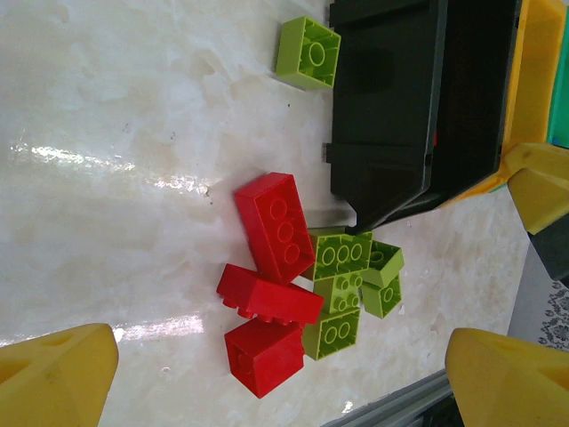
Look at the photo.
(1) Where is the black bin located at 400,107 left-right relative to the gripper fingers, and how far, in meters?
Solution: 0.070 meters to the right.
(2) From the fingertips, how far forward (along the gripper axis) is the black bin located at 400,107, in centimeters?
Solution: 14.4 centimeters.
